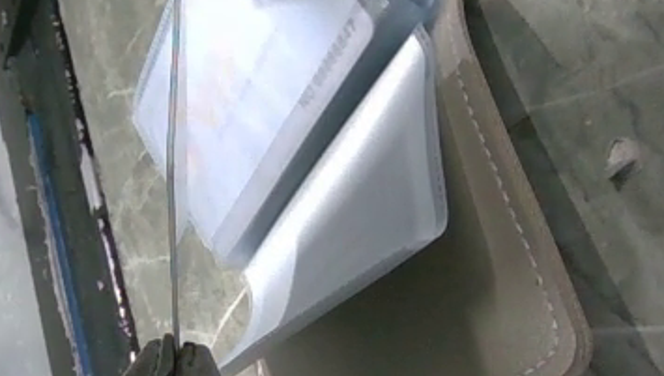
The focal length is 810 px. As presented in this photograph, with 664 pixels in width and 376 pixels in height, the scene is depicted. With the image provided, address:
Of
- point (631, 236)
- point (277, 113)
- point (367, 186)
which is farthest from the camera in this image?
point (277, 113)

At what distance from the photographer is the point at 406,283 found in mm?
172

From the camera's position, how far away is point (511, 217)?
0.150 meters

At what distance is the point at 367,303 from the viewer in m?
0.184

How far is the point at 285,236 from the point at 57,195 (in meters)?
0.254

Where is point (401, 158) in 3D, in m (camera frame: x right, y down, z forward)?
(0.012, -0.005, 0.157)

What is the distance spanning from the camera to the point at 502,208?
0.497 feet

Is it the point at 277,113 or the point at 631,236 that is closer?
the point at 631,236

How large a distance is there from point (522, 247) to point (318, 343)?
0.067 m

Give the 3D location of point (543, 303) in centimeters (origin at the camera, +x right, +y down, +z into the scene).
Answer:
(3.6, 2.0, 14.7)

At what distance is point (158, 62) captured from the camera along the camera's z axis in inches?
8.81

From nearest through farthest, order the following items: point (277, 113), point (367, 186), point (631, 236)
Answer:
point (631, 236) → point (367, 186) → point (277, 113)

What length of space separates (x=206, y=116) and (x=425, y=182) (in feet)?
0.254

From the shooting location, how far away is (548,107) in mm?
153

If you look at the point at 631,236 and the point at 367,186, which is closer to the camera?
the point at 631,236

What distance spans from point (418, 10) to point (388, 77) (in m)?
0.014

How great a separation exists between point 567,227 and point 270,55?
76mm

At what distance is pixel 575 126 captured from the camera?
14.8 cm

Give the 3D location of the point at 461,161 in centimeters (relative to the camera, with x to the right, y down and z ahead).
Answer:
(2.3, -0.4, 15.8)

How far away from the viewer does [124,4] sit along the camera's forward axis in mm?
321

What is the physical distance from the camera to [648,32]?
13.7 centimetres
